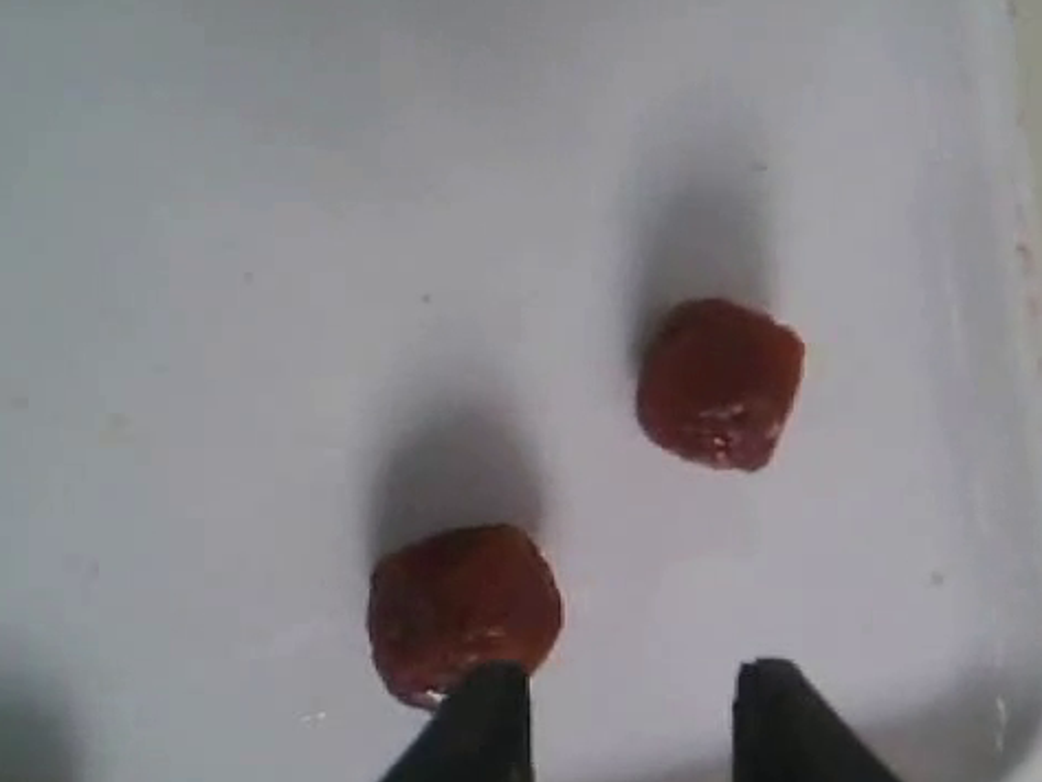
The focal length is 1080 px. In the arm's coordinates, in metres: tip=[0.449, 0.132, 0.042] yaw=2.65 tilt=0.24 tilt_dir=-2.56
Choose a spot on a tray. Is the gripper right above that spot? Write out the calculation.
Tray: pixel (306, 247)
Spot straight below the gripper: (585, 591)
Error right in the image ≈ -0.044 m
Error up in the image ≈ 0.054 m
Image right, in the arm's axes = (cos(yaw), sin(yaw)) = (cos(2.65), sin(2.65)) = (-0.882, 0.472)
Image up, in the arm's axes = (-sin(yaw), cos(yaw)) = (-0.472, -0.882)
Move = error right × image right + error up × image up = -0.044 × (-0.882, 0.472) + 0.054 × (-0.472, -0.882) = (0.013, -0.068) m
Goal = tip + move = (0.449, 0.132) + (0.013, -0.068) = (0.462, 0.064) m
Distance to move = √(0.013² + (-0.068)²) = 0.069 m
Lined up (within 0.02 m)? 0.069 ≥ 0.02, so no
